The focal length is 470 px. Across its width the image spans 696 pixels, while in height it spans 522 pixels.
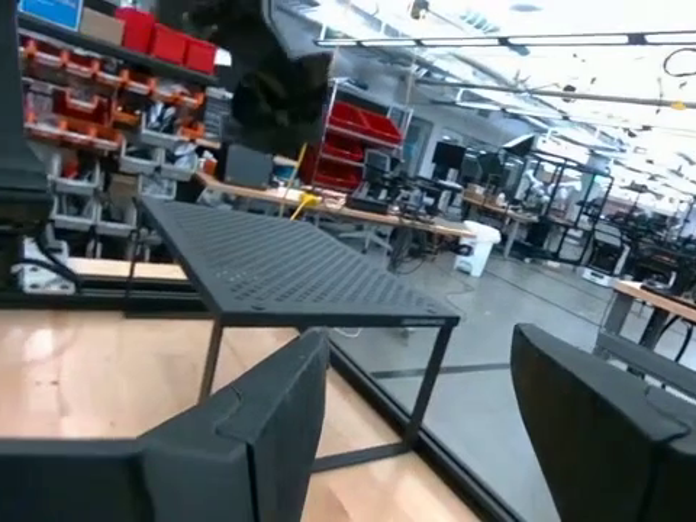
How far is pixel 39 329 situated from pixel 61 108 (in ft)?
5.775

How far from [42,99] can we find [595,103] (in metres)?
4.771

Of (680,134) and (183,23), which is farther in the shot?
(680,134)

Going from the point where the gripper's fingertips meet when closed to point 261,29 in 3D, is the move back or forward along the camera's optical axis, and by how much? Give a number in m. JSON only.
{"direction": "forward", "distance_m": 0.274}

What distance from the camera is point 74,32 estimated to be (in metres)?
1.790

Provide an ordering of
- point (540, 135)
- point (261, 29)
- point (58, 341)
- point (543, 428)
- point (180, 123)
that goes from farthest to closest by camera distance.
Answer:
point (540, 135) > point (180, 123) > point (58, 341) > point (261, 29) > point (543, 428)

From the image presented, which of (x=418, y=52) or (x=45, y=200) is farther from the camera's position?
(x=418, y=52)

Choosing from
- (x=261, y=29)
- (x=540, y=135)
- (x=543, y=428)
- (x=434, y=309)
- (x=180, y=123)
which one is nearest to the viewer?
(x=543, y=428)

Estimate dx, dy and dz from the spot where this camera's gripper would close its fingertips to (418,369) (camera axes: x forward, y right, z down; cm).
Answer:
(261.5, 39.8, 61.3)

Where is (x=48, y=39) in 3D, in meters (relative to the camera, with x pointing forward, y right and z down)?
(1.795, -1.114, -0.824)

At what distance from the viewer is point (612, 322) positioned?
2.392 meters

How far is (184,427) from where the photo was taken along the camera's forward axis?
0.062 m

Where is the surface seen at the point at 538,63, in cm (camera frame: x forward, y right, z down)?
(482.2, 200.5, -207.8)

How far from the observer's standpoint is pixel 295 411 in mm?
77

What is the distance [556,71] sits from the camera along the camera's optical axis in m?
4.795

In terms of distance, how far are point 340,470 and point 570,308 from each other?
495.7 cm

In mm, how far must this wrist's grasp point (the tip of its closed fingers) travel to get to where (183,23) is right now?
337

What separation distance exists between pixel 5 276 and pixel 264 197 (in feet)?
5.701

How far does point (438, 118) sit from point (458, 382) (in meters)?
3.301

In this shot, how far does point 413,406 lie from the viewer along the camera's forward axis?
1.683 feet

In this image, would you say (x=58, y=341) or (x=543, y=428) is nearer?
(x=543, y=428)

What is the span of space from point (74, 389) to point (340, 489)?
0.846 feet

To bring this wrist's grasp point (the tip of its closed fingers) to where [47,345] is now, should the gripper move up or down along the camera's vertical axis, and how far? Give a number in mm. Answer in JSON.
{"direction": "down", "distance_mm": 68}

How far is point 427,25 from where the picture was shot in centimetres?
478.4

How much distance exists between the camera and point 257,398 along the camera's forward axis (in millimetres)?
70

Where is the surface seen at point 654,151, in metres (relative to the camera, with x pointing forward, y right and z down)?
(4.532, 3.076, -1.097)

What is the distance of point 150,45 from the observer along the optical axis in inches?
76.95
